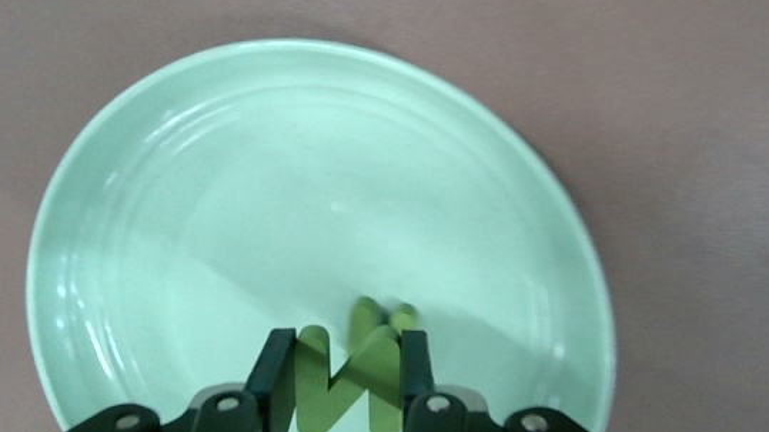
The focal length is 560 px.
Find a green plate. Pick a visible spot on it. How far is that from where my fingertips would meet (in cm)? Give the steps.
Where the fingertips would meet: at (346, 381), depth ≈ 16.4 cm
Green plate: at (267, 184), depth ≈ 19.9 cm
Ahead = object depth − fingertip depth = 19.9 − 16.4 = 3.5 cm
Right of the fingertips ≈ -3.1 cm
Down from the fingertips ≈ -5.8 cm
Total distance = √(ahead² + right² + down²) = √(3.5² + (-3.1)² + (-5.8)²) = 7.4 cm
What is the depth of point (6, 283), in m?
0.23
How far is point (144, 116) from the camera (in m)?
0.19
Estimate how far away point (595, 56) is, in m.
0.18
